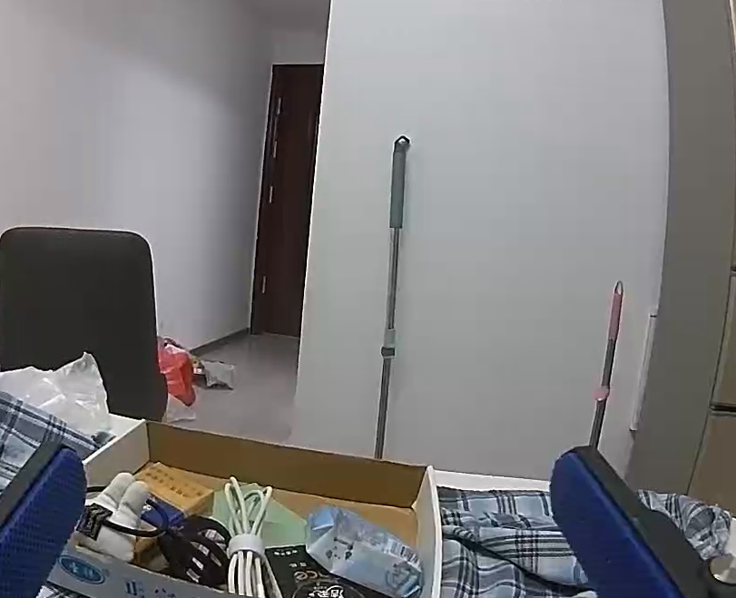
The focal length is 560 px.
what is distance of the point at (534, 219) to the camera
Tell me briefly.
1.38m, roughly.
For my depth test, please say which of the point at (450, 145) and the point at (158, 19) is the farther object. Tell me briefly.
The point at (158, 19) is further away.
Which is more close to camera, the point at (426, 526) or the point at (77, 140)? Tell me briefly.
The nearer one is the point at (426, 526).
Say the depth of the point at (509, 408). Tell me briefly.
Maybe 1.43m.
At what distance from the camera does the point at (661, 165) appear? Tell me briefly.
It's about 1.29m away.
